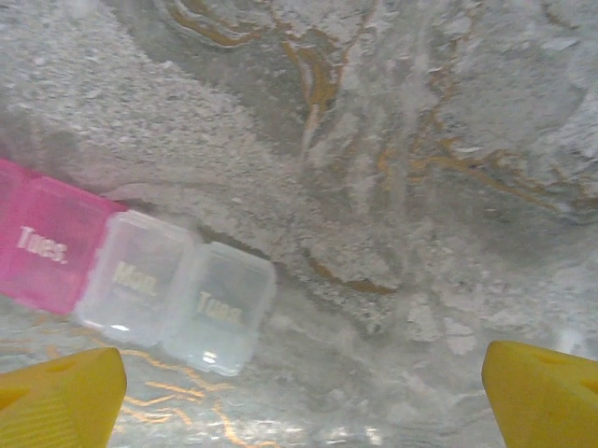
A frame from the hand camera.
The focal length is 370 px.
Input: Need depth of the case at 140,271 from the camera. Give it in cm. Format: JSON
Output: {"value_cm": 14}
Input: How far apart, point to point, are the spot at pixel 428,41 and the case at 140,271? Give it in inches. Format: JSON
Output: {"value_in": 6}
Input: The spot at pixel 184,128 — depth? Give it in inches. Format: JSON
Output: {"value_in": 5}
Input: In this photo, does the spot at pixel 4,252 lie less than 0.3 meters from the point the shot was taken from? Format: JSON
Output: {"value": true}
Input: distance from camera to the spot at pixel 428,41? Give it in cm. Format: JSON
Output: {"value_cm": 14}
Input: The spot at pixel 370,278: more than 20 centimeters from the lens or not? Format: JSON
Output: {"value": false}
